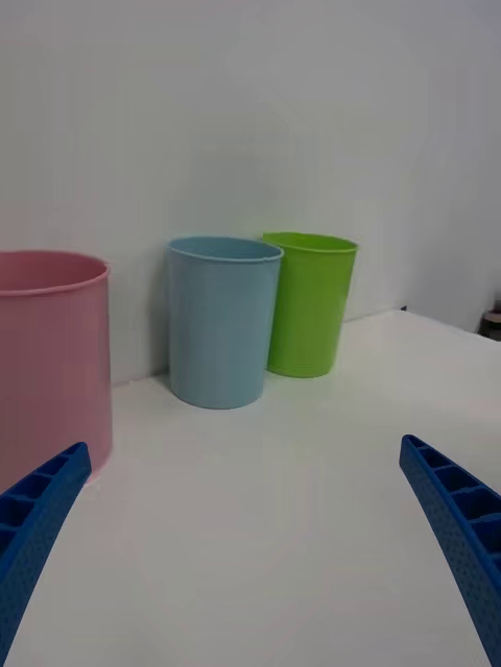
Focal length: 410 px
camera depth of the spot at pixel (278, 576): 36.0 centimetres
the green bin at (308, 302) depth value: 64.8 centimetres
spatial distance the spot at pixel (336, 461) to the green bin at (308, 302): 25.2 centimetres
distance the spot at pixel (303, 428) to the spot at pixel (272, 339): 17.8 centimetres
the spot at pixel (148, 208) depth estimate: 56.5 centimetres
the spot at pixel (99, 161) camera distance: 50.5 centimetres
